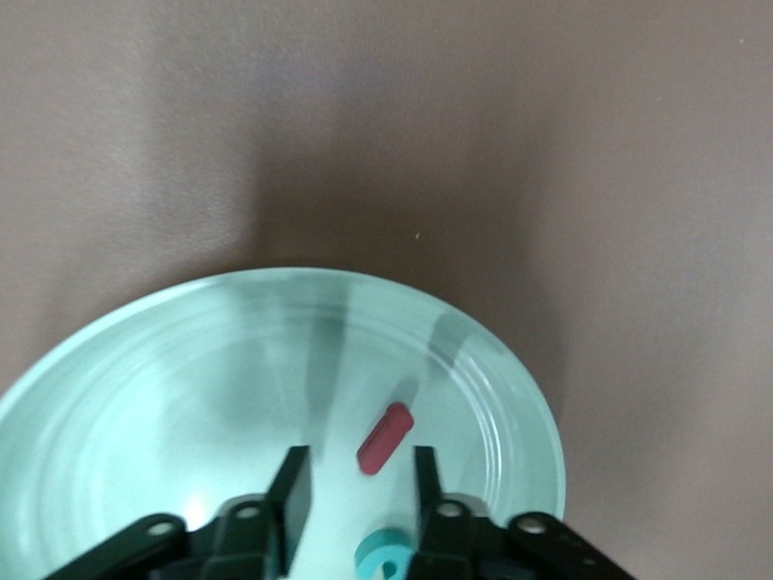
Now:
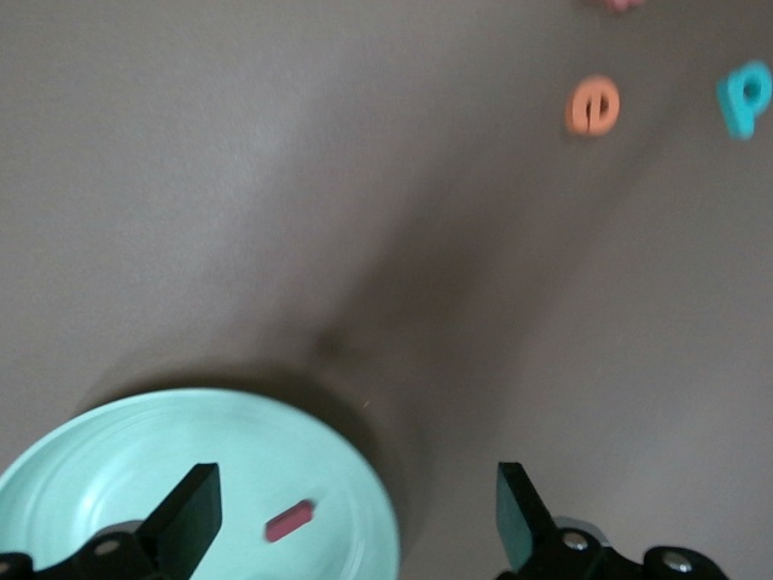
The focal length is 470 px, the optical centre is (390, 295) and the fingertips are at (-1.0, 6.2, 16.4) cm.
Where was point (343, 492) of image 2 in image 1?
[439, 370]
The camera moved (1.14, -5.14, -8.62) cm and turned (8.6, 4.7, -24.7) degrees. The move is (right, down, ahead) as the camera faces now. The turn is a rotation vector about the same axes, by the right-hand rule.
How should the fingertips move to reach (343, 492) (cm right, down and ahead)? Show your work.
Match in image 1: (439, 370)
Lens distortion: small
Corrected for the turn = (439, 370) rotated by (-8.6, -4.7, 24.7) degrees = (350, 448)
Disparity in y = 448 − 492 = -44 px
Pixels from centre = 448 − 295 = 153 px
Depth = (focal length × move down − pixels from centre × move ahead) ÷ disparity = (470 × (-5.14) − 153 × (-8.62)) ÷ (-44) = (-2415.8 − (-1318.86)) ÷ (-44) = -1096.94 ÷ (-44) = 24.9 cm
Right of the camera = (x − centre x) × depth ÷ focal length = (343 − 390) × 24.9 ÷ 470 = -2.5 cm
Down from the camera = (y − centre y) × depth ÷ focal length = (492 − 295) × 24.9 ÷ 470 = 10.4 cm
From the fingertips = (right, down, depth) − fingertips = (-2.5, 10.4, 24.9) − (-1.0, 6.2, 16.4) = (-1.5, 4.2, 8.5) cm
Would the fingertips close on that exact spot? no
